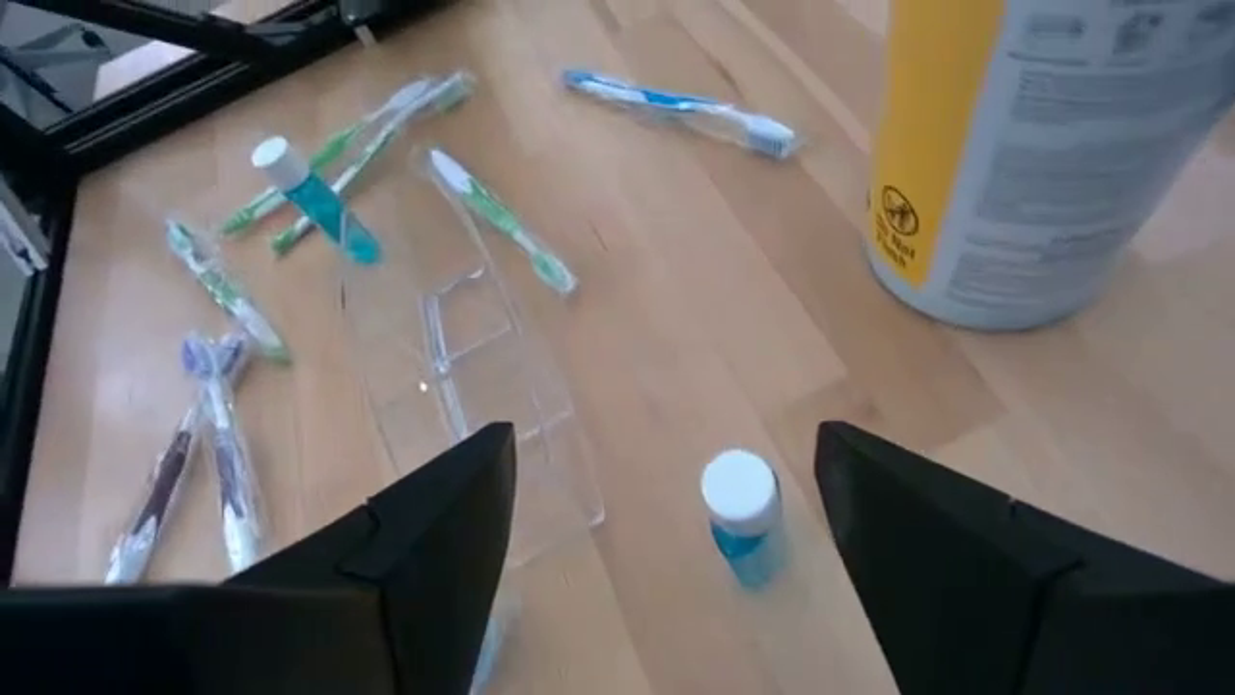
To line the white cap near x=740, y=479 up vertically with the small bottle near x=276, y=157 in the picture, must the white cap near x=740, y=479 slide to the right?
no
Assuming grippers parked at each side edge of the image and the closer one picks things up, will the left gripper pick up the small bottle near x=276, y=157?
yes
With focus locked on the white cap near x=740, y=479, does the small bottle near x=276, y=157 sit behind the focus or in front of the focus?
behind the focus
Using a camera frame where z increases straight out from the lens, is the z value of the white cap near x=740, y=479 larger than that of the small bottle near x=276, y=157?
no
